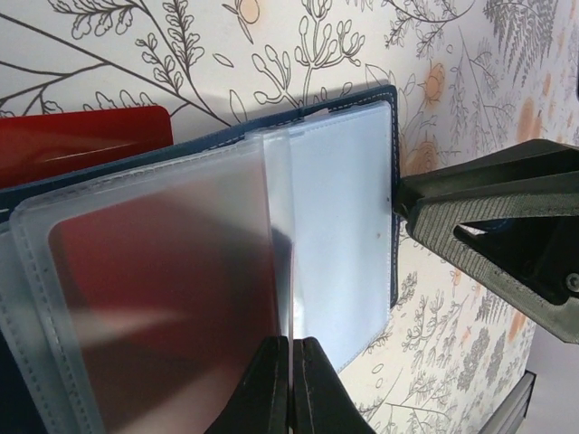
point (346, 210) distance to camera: 0.139 m
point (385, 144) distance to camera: 0.151 m
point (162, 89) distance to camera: 0.089 m
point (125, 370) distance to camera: 0.087 m
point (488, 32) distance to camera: 0.219 m
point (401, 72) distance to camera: 0.161 m
